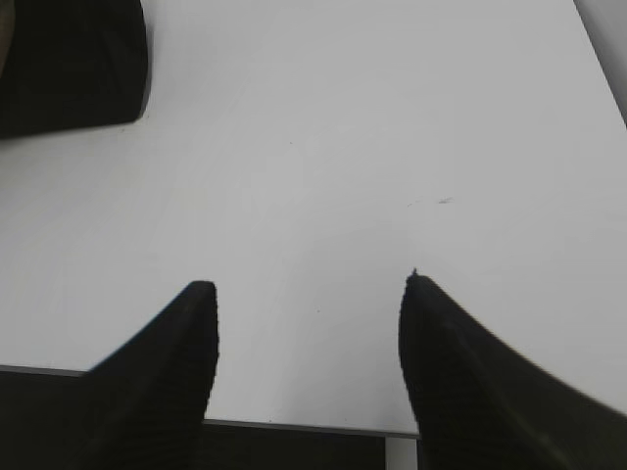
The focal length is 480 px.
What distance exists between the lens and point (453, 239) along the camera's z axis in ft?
1.120

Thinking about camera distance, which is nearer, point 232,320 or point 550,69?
point 232,320

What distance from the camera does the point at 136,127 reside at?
42.7cm

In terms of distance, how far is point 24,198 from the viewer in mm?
394

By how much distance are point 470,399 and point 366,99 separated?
1.217 ft

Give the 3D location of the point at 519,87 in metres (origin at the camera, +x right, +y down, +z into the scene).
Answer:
(0.174, -0.111, 0.413)

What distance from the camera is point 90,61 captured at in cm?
38.2

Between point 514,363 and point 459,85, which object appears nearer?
point 514,363

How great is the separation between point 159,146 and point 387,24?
24.9 centimetres

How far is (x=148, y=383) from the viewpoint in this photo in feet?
0.247

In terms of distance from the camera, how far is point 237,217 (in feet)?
1.224

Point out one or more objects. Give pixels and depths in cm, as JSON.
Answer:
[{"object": "bag", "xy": [69, 59], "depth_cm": 37.6}]

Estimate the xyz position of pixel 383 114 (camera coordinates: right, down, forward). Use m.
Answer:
(0.058, -0.088, 0.411)

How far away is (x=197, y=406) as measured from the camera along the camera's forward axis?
0.102 m

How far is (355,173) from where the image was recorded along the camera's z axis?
14.96 inches

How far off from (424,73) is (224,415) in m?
0.323

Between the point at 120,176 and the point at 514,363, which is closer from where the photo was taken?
the point at 514,363

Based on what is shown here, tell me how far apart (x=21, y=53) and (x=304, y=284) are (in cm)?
27.3
